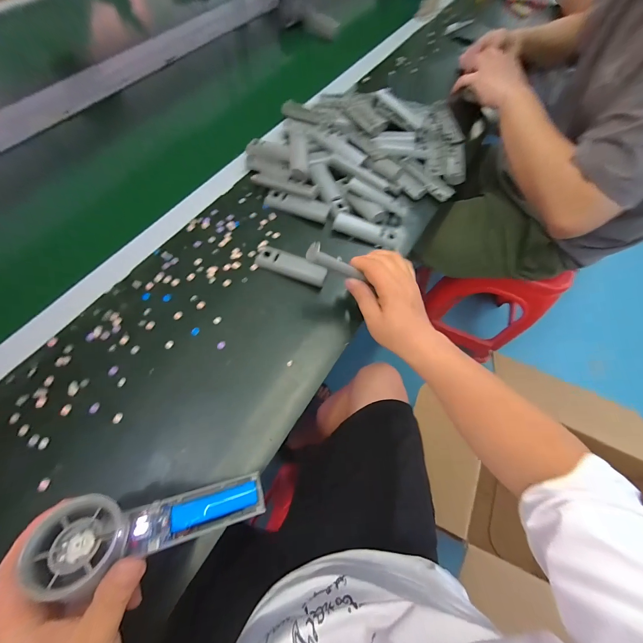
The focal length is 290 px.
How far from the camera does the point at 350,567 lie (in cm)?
39.5

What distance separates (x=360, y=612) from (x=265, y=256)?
1.381ft

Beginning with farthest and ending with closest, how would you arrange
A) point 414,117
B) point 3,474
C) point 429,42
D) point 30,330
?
point 429,42 > point 414,117 > point 30,330 > point 3,474

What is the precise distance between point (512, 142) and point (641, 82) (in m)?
0.17

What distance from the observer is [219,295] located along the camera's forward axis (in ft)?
1.32

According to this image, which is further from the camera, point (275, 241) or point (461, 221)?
point (461, 221)

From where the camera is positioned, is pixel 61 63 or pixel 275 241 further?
pixel 61 63

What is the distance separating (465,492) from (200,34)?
1250 millimetres

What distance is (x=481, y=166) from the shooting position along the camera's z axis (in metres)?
0.81

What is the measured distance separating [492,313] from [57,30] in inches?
78.07

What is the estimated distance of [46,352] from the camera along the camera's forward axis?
0.35 meters

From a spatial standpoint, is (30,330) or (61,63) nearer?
(30,330)

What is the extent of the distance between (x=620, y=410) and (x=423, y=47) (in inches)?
45.34

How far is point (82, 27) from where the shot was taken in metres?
0.99

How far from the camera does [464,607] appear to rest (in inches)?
14.29

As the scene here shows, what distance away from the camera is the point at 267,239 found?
0.45m

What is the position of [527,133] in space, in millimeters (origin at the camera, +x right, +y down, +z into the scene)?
(365, -333, 516)

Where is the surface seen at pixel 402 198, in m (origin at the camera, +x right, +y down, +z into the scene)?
(0.146, -0.221, 0.524)

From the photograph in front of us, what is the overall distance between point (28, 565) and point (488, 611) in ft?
2.93

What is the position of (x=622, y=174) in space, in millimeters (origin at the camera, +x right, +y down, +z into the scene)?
(455, -222, 442)

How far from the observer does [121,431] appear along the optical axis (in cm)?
32.1

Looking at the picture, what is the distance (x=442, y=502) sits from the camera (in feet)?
2.07

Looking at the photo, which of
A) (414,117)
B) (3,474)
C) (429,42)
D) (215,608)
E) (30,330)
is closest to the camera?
(3,474)
